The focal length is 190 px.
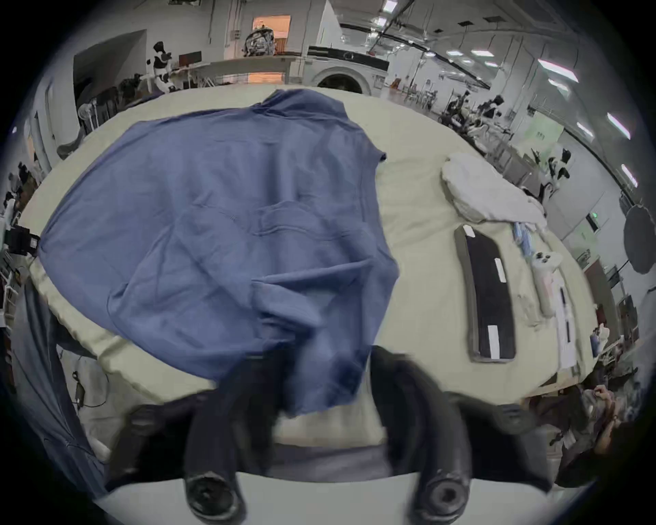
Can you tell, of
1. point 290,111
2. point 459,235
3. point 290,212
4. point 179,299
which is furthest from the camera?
point 290,111

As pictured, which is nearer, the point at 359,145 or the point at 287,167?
the point at 287,167

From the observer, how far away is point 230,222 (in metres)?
0.150

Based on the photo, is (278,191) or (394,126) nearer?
(278,191)

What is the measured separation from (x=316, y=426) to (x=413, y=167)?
345mm

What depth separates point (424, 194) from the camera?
0.768ft

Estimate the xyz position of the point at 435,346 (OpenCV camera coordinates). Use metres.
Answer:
(0.086, 0.066, 0.130)

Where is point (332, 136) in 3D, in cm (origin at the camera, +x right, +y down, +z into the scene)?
(0.7, -20.0, 26.5)

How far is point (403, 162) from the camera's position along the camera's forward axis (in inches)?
10.92

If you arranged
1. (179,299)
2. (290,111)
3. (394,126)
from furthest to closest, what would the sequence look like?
(394,126) → (290,111) → (179,299)

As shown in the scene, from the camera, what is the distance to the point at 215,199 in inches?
6.72

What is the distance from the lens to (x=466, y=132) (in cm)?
267.9

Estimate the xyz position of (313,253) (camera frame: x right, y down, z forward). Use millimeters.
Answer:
(-11, -7, 153)

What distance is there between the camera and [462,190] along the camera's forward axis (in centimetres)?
23.0

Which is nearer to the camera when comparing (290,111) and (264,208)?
(264,208)

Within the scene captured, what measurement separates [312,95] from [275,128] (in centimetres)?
14.0

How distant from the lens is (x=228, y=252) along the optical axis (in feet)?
0.467

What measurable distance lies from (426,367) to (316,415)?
8.6 centimetres

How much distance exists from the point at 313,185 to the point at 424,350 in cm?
18.8

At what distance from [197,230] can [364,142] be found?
0.270 metres

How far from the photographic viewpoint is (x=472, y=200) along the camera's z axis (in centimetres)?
22.2

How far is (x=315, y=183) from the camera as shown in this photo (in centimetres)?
19.9

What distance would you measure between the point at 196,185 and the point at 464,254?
12.30 inches
